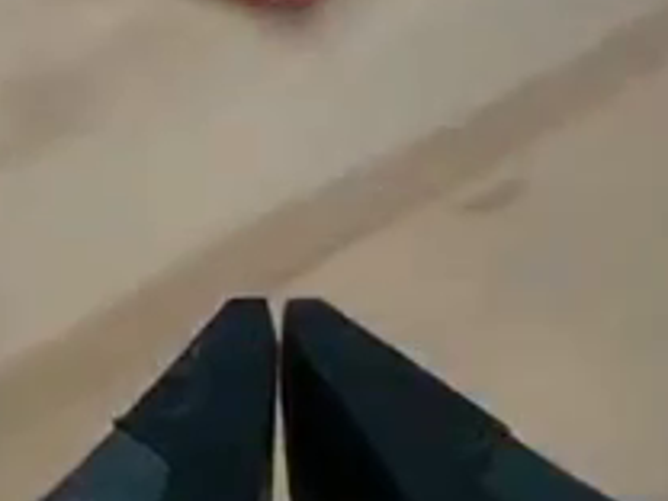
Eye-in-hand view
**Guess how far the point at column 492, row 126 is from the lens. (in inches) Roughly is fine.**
10 inches.

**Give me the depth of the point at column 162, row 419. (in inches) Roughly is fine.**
Somewhere near 3 inches.

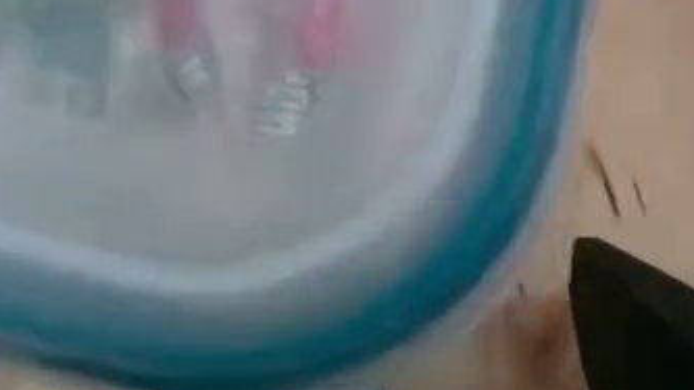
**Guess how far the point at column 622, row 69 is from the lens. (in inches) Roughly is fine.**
5 inches.

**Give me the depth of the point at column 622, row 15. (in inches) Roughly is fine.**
Somewhere near 5 inches.

